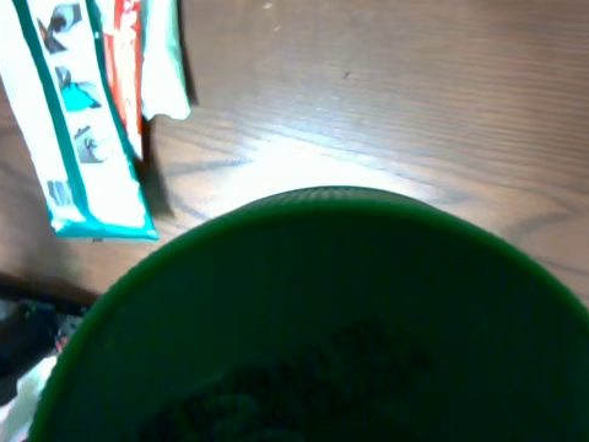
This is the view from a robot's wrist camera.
Tell me the distance from the camera to the spot at (361, 100). It's roughly 32.2 centimeters from the lens.
How far is the spot at (530, 113) from where the picture was taken? It's roughly 29.1 centimeters from the lens.
Work out how far the spot at (325, 102) is from the camera's viewpoint. That's 33.1 centimeters.
For this image, determine the depth of the spot at (107, 39). About 32.1 centimeters.
